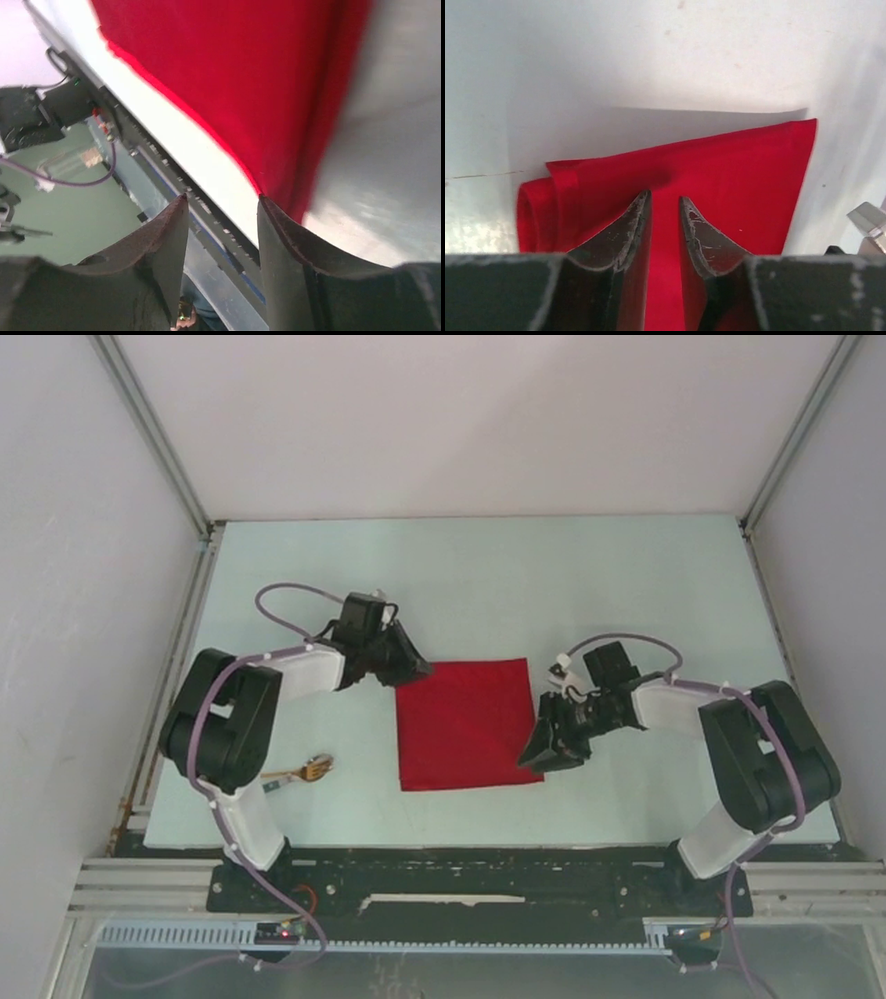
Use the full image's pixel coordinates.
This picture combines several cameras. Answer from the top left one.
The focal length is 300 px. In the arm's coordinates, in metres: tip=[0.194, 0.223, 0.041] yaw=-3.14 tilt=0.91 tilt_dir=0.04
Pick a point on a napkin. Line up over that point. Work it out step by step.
Napkin: pixel (241, 83)
Spot straight below the gripper: (266, 169)
Gap right in the image ≈ -0.024 m
Gap up in the image ≈ 0.042 m
Image right, in the arm's axes = (cos(yaw), sin(yaw)) = (cos(-3.14), sin(-3.14)) = (-1.000, -0.002)
Image up, in the arm's axes = (-sin(yaw), cos(yaw)) = (0.002, -1.000)
Move = gap right × image right + gap up × image up = -0.024 × (-1.000, -0.002) + 0.042 × (0.002, -1.000) = (0.024, -0.042) m
Goal = tip + move = (0.194, 0.223) + (0.024, -0.042) = (0.218, 0.181) m
Length of the move = √(0.024² + (-0.042)²) = 0.048 m
Already lined up (within 0.02 m)? 0.048 ≥ 0.02, so no
